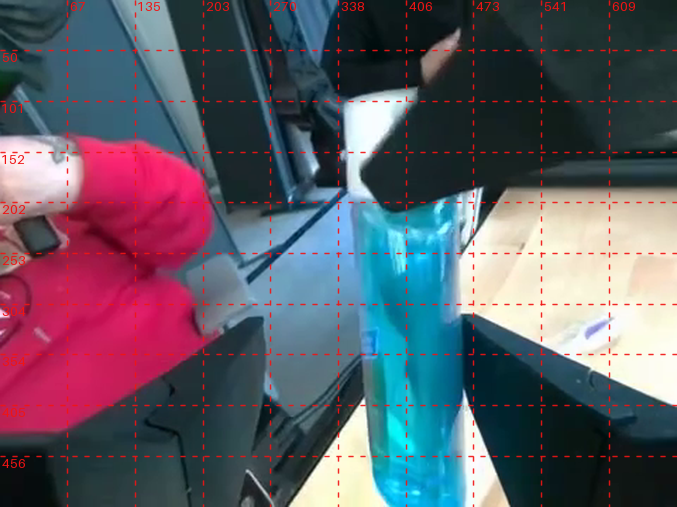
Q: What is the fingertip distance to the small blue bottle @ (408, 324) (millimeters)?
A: 28 mm.
